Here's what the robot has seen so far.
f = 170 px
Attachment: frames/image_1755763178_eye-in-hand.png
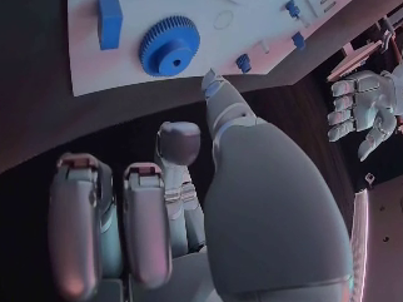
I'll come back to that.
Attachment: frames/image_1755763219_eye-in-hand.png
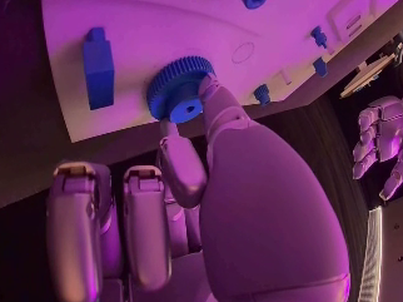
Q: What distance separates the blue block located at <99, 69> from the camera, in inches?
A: Around 2.2in.
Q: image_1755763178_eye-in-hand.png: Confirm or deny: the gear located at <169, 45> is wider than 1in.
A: Yes.
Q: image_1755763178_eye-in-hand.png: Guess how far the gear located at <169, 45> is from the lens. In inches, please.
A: Around 5.2in.
